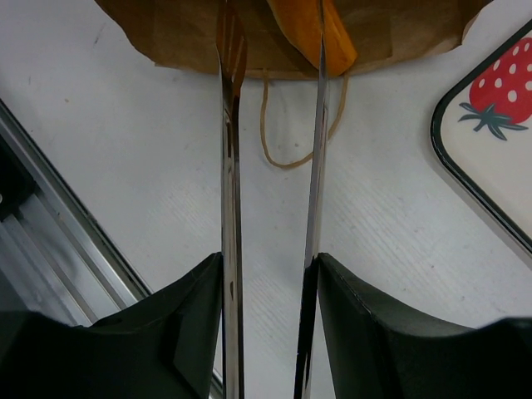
[INFO] the orange fake bread loaf at (x=291, y=21) sideways distance from gripper (millimetres): right 15
[INFO] camera range to the orange fake bread loaf at (x=291, y=21) (millimetres): 250
